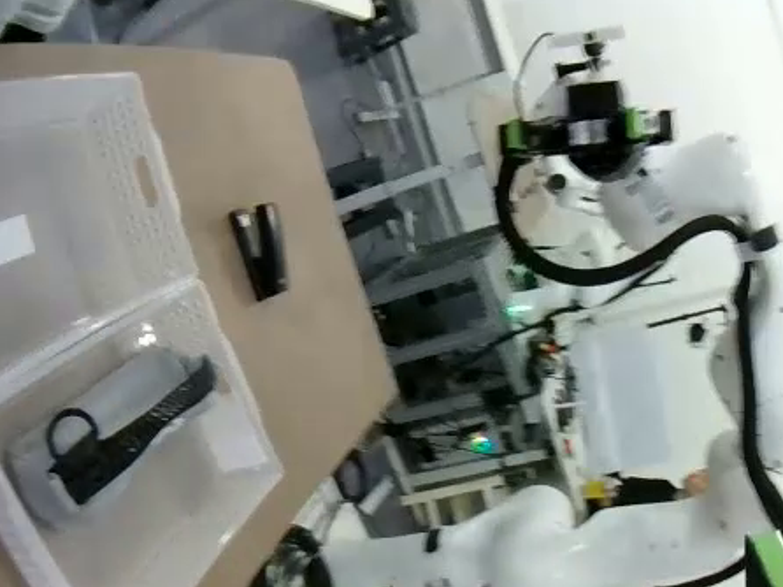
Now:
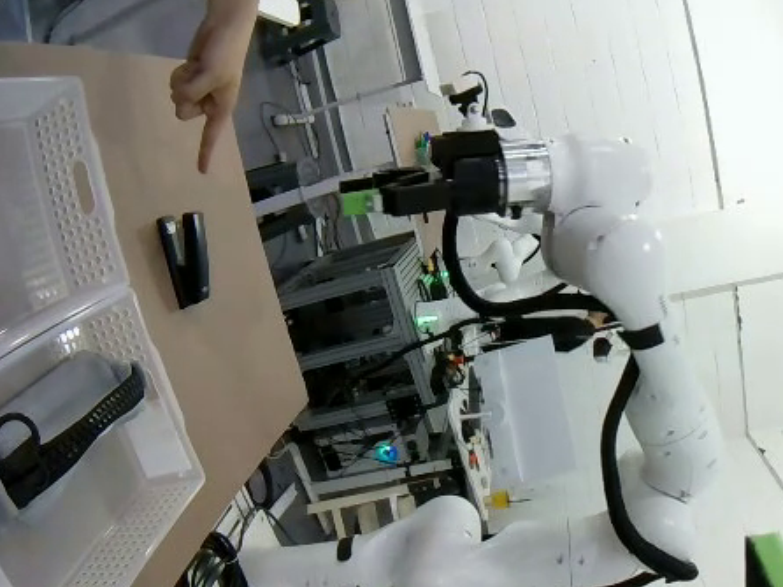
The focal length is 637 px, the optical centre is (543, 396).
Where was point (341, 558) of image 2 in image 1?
[428, 549]
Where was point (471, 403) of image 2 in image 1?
[565, 392]
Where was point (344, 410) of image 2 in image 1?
[438, 402]
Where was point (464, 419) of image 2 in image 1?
[558, 408]
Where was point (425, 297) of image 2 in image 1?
[518, 288]
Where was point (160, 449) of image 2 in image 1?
[235, 442]
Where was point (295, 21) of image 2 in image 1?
[368, 16]
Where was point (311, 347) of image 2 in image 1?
[404, 340]
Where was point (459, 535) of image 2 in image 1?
[549, 524]
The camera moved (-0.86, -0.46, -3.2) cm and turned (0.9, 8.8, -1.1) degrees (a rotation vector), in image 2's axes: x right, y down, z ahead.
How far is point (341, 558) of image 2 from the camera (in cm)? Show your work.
In image 1: (428, 549)
Lens distortion: too large to triangulate
Depth ≈ 88.2 cm
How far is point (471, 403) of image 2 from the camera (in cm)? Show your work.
In image 1: (565, 392)
Lens distortion: small
With the camera's turn undone = (565, 392) rotated by (-0.9, -8.8, 1.1) degrees = (467, 402)
Disparity in x = 467 − 471 = -4 px, too small to triangulate
Depth ≈ 278.6 cm
